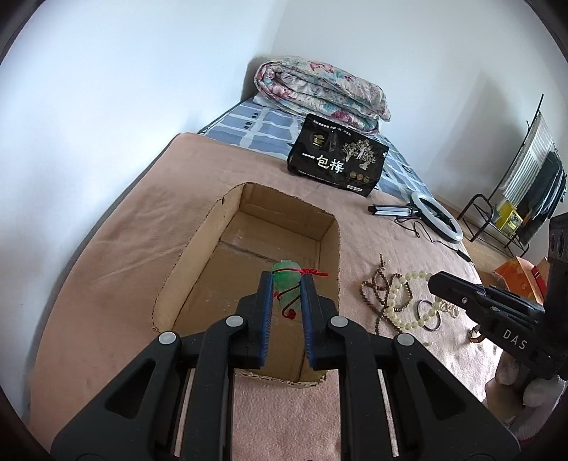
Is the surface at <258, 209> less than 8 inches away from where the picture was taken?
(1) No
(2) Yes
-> 1
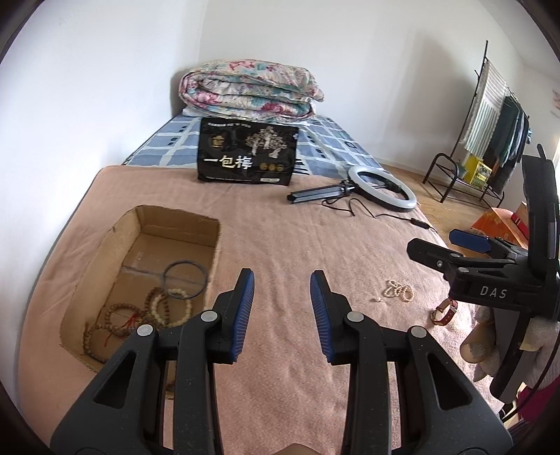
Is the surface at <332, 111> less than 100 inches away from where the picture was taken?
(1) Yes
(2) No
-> 1
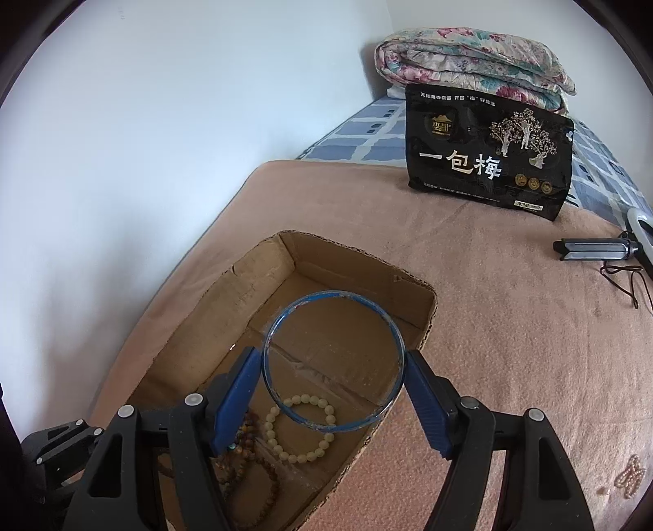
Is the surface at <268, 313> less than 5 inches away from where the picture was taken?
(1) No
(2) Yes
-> 1
